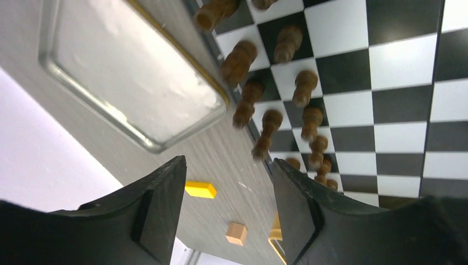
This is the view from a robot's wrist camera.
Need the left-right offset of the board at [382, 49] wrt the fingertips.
About 9.2 centimetres to the right.

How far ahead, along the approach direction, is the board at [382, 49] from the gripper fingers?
4.6 centimetres or so.

